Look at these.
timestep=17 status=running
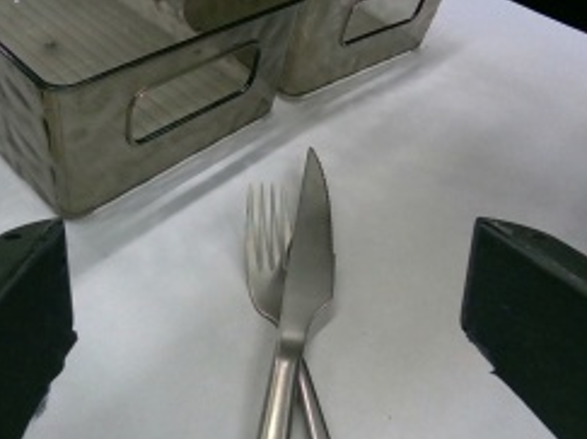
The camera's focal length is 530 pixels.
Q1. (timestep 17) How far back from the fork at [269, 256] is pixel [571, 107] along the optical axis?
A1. I'd say 16 centimeters.

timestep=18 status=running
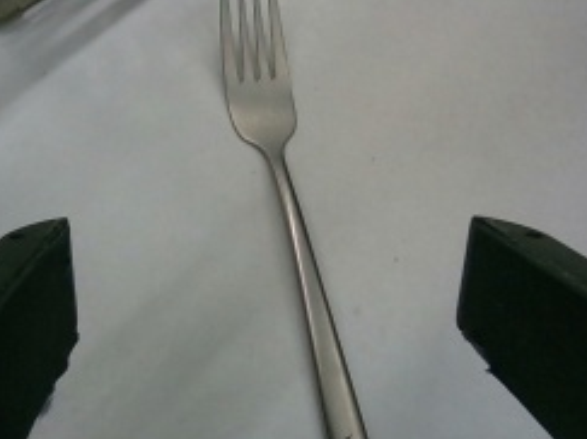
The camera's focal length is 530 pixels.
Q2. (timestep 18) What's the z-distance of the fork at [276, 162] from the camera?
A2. The depth is 18 centimeters.

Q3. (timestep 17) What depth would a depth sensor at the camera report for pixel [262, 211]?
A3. Looks like 27 centimeters.

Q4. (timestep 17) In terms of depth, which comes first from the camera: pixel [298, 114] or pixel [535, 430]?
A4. Pixel [535, 430] is closer.

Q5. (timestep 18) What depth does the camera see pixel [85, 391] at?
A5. That's 15 centimeters.

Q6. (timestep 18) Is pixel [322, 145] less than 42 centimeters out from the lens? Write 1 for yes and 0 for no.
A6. 1

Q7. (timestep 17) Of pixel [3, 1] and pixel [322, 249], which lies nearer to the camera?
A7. Pixel [322, 249] is closer to the camera.

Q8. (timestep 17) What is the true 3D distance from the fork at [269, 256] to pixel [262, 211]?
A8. Around 3 centimeters, point to point.

